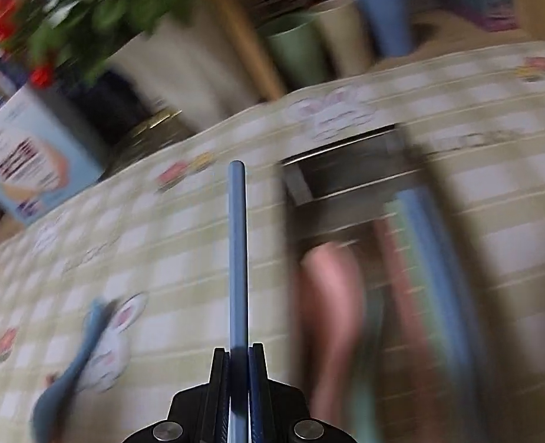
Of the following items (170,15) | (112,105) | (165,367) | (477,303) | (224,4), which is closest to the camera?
(477,303)

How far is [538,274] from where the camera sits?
16.9 cm

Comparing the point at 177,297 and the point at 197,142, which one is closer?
the point at 177,297

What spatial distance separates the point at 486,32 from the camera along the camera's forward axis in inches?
17.59

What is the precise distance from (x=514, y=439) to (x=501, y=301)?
2.99 inches

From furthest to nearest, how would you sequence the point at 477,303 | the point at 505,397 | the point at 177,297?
the point at 177,297
the point at 477,303
the point at 505,397

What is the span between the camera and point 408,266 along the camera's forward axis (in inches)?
8.17

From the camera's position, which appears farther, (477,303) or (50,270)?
(50,270)

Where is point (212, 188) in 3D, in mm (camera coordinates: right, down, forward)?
(-61, -34, 367)

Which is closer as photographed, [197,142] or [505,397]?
[505,397]

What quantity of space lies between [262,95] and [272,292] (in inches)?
13.42

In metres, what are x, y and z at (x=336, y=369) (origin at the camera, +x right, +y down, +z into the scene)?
(0.031, 0.068, 0.158)

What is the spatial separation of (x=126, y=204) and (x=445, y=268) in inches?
14.68

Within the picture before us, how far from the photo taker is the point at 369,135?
254 mm

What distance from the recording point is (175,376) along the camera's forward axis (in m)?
0.222

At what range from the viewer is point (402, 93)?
1.162 ft

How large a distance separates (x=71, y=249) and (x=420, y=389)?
43.3 cm

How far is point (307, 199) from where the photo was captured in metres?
0.288

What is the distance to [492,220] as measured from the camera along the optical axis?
0.208 m

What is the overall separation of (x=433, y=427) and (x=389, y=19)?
48.2 cm

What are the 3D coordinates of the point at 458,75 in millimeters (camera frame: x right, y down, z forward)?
(207, -167, 343)

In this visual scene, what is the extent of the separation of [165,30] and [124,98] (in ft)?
1.158

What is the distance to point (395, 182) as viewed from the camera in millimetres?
266
